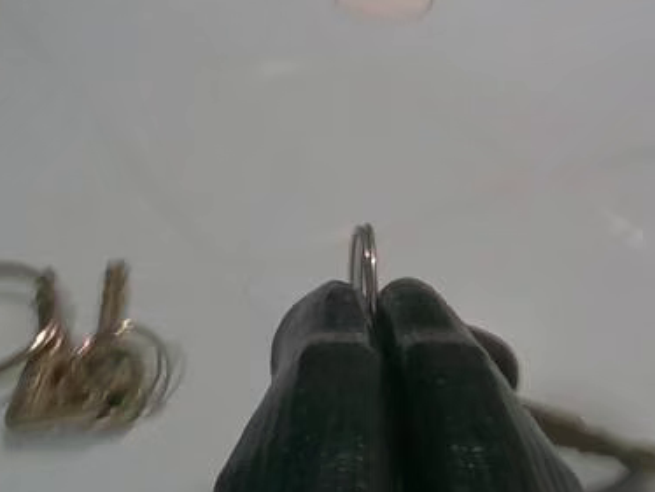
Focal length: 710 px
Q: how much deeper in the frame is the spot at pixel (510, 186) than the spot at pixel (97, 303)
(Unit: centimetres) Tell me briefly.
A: My estimate is 4.7 centimetres.
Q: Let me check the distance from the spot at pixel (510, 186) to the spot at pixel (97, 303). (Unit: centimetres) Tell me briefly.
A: Estimated: 13.0 centimetres.
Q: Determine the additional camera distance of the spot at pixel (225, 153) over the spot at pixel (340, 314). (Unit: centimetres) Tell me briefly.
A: Roughly 15.2 centimetres.
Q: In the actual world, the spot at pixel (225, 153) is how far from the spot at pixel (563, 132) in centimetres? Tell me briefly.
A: That's roughly 11.8 centimetres.
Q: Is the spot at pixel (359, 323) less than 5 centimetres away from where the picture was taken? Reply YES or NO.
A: NO
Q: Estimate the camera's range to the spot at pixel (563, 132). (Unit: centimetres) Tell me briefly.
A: I'd estimate 25.4 centimetres.
